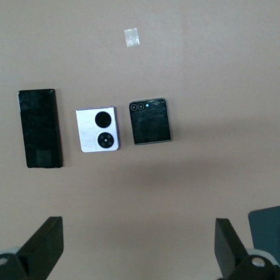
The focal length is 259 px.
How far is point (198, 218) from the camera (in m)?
0.524
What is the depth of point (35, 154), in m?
0.510
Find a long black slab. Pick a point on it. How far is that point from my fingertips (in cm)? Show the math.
Where the fingertips would meet: at (139, 224), depth ≈ 16.4 cm
Long black slab: at (41, 129), depth ≈ 50.0 cm
Ahead = object depth - fingertip depth = 50.0 - 16.4 = 33.6 cm
Right of the fingertips ≈ -21.2 cm
Down from the fingertips ≈ -5.7 cm
Distance = sqrt(ahead^2 + right^2 + down^2) = sqrt(33.6^2 + (-21.2)^2 + (-5.7)^2) = 40.1 cm
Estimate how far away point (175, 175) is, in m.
0.510
